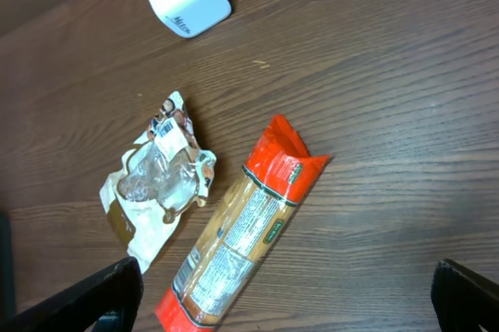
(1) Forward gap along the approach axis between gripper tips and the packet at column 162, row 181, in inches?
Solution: 11.1
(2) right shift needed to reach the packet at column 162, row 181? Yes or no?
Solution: No
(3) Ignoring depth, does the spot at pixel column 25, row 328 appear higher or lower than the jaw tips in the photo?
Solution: Lower
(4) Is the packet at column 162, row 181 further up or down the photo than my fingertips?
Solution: Up
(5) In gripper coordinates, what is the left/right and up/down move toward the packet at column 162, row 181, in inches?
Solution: left 6.6; down 4.5
